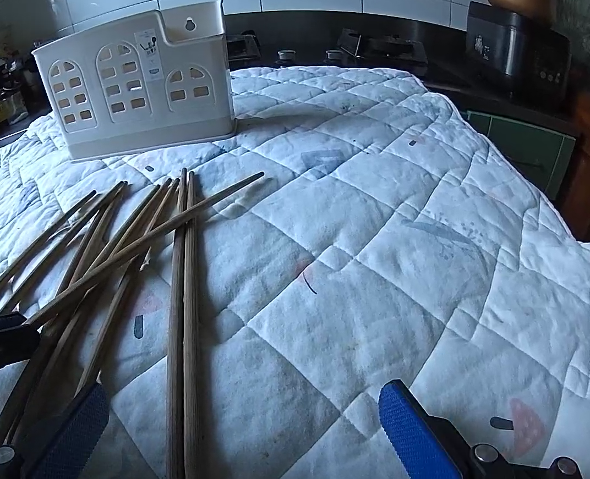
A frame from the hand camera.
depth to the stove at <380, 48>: 76 centimeters
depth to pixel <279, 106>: 39 centimeters
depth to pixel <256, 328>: 16 centimeters
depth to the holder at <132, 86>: 27 centimeters
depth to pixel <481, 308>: 17 centimeters
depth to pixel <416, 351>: 15 centimeters
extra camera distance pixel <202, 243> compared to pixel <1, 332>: 10 centimeters
